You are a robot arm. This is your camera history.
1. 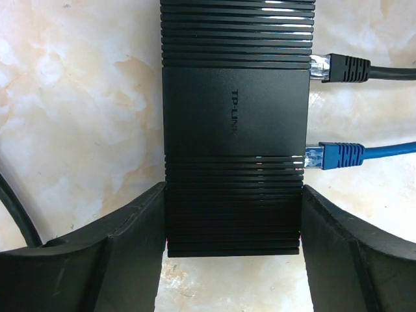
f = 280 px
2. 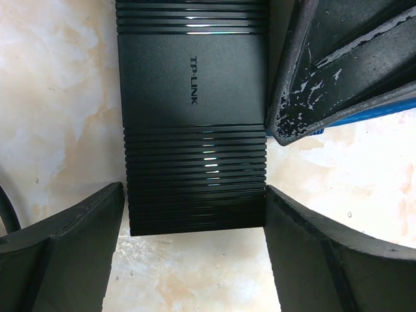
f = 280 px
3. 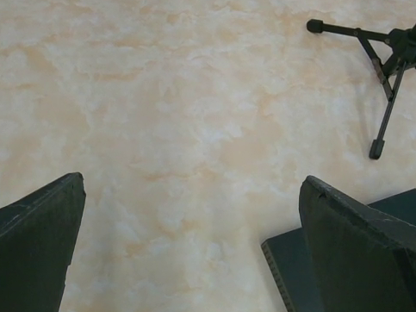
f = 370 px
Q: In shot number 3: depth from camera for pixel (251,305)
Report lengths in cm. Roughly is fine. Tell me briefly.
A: Estimated at 33 centimeters.
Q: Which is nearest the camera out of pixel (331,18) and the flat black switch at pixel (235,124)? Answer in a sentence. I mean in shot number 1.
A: The nearer one is the flat black switch at pixel (235,124).
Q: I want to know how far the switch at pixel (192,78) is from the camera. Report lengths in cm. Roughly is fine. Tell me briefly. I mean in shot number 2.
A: 12 centimeters.
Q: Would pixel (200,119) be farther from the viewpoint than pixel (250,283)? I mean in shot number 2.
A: No.
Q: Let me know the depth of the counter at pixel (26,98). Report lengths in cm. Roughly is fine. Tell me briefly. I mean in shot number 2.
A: Roughly 13 centimeters from the viewpoint.
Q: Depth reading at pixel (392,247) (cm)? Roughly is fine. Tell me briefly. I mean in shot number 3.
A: Approximately 8 centimeters.
